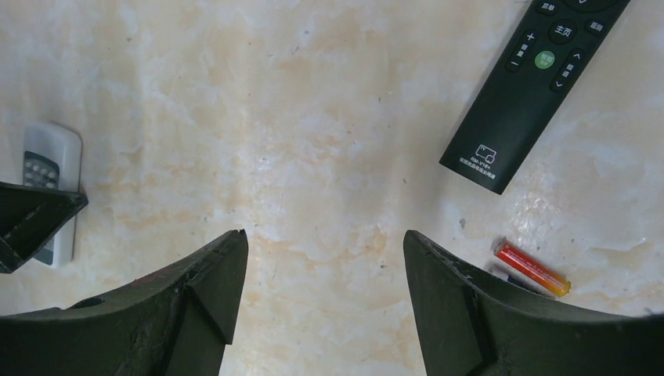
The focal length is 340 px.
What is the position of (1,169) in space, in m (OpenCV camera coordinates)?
(-0.338, -0.021, 0.342)

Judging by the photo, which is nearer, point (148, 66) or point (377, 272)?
point (377, 272)

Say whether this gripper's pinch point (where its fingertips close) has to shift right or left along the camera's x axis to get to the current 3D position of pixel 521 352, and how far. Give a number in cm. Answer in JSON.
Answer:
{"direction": "right", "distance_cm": 3.7}

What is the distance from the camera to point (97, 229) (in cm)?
31.3

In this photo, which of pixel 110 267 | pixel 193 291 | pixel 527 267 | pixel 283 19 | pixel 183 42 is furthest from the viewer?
pixel 110 267

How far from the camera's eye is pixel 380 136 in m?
0.219

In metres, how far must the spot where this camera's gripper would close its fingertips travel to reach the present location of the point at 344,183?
0.087

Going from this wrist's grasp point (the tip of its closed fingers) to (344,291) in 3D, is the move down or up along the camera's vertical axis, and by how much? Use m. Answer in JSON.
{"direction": "down", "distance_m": 0.052}

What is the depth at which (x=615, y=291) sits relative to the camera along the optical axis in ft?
0.628

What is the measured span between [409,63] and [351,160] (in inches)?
2.74

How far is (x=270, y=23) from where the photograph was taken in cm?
22.9

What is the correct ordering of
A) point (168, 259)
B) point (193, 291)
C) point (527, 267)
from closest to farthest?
point (193, 291) → point (527, 267) → point (168, 259)

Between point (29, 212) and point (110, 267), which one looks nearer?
point (29, 212)

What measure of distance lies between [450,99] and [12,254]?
0.330 metres

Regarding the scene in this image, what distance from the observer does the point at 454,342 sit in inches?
3.49

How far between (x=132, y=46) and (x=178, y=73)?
0.049 m

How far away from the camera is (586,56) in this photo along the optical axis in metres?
0.169

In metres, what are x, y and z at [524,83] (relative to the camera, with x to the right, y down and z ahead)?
(0.102, -0.057, 0.178)

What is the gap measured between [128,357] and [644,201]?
0.239 meters

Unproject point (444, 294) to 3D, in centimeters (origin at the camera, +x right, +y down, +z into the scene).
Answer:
(3.2, 3.0, 9.6)

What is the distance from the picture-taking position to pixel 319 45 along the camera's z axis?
22.1cm

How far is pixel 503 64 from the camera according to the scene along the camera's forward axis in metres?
0.182

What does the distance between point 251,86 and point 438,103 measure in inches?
5.06

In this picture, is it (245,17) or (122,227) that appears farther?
(122,227)

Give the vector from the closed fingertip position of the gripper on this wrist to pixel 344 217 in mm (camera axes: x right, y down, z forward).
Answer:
(13, -2, 86)

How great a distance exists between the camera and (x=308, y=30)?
222mm

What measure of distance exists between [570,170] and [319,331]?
0.653 feet
